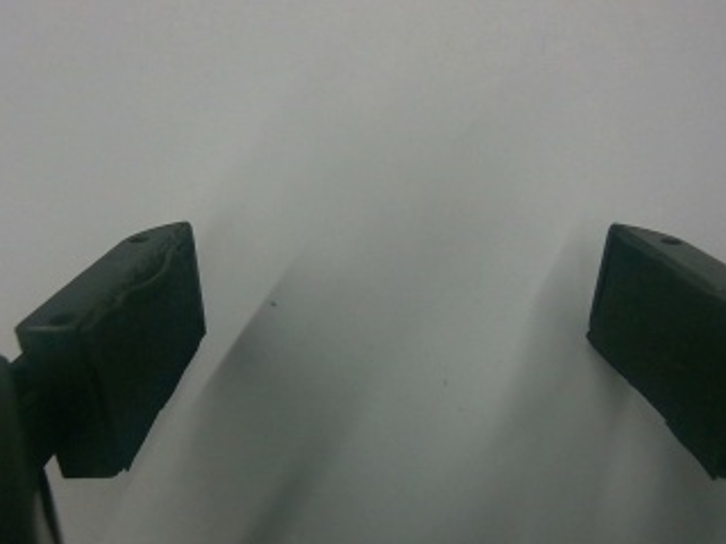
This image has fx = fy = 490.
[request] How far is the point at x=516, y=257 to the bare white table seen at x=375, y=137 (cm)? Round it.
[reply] 5
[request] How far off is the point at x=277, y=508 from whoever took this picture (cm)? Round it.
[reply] 9
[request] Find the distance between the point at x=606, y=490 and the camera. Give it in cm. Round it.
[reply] 9
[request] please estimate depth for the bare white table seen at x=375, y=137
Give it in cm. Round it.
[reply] 13
